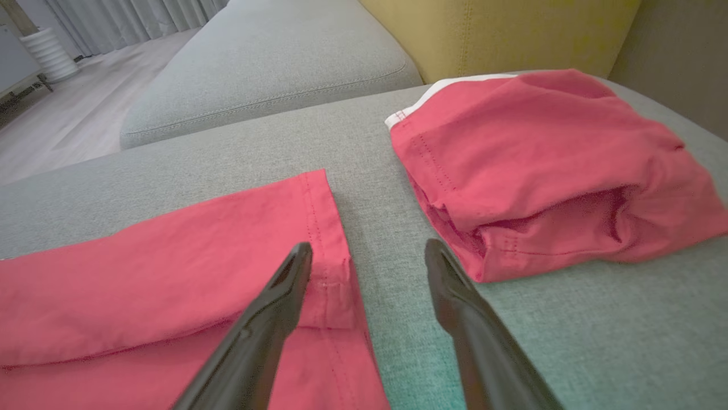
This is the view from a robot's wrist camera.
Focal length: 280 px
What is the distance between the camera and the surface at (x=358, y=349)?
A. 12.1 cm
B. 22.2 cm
A
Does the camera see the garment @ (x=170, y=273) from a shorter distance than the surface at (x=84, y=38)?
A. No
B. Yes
B
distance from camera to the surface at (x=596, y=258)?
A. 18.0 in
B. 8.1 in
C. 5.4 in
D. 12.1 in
C
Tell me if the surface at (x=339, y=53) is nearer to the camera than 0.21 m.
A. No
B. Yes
A
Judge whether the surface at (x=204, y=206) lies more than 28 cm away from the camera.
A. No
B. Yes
A
